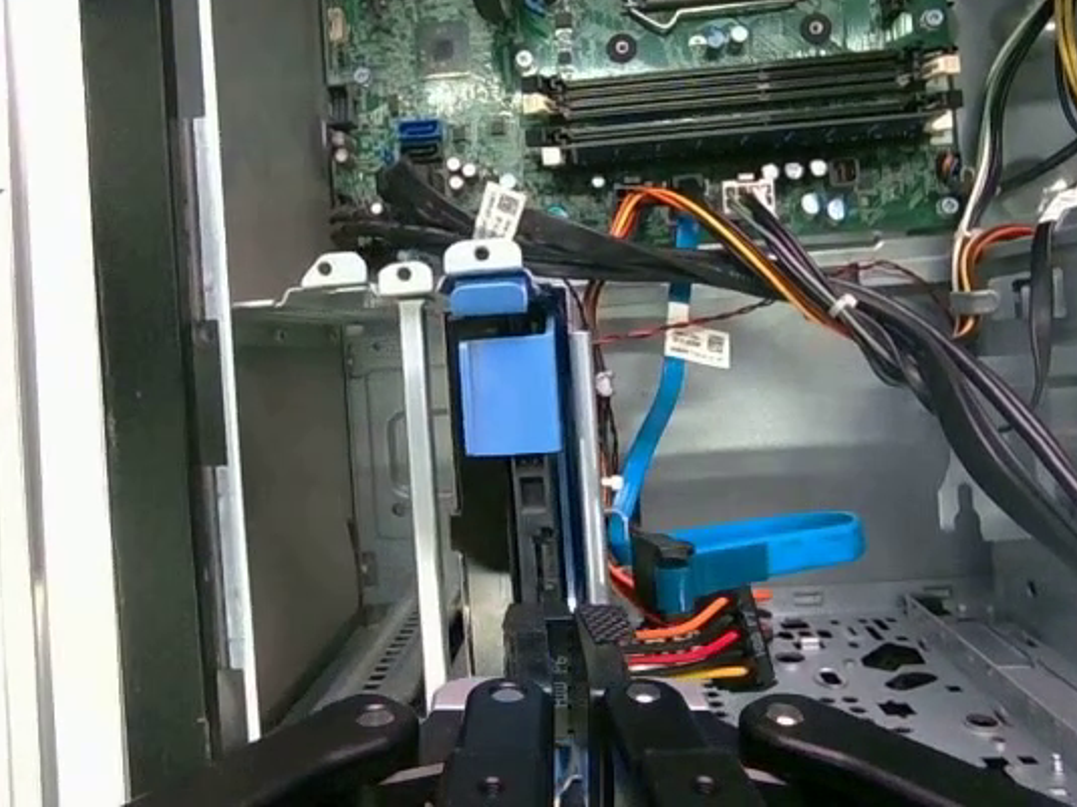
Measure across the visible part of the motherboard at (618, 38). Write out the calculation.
True size ~ 24.8 cm
Opposite edges: (325, 38), (951, 38)
Apparent size = 951 - 325 = 626 px
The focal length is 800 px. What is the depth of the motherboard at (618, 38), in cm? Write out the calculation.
Distance = focal length * true size / apparent size = 800 * 24.8 / 626 = 31.7 cm
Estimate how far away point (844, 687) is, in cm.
25.7
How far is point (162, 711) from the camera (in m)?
0.17
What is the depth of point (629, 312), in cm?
33.2
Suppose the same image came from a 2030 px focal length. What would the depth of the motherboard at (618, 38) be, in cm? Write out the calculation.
Distance = focal length * true size / apparent size = 2030 * 24.8 / 626 = 80.4 cm
